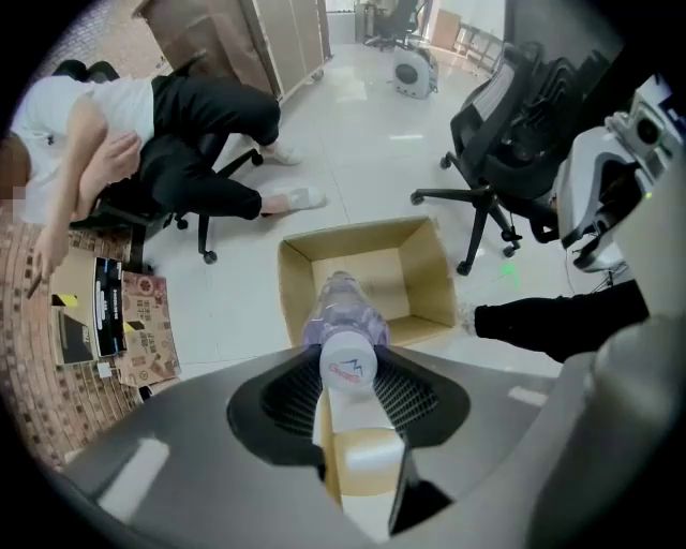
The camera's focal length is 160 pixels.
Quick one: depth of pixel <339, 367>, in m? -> 0.097
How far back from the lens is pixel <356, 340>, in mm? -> 100
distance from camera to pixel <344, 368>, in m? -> 0.097
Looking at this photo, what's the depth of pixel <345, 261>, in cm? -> 59.7
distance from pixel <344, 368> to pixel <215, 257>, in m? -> 0.836
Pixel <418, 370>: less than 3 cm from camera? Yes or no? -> no
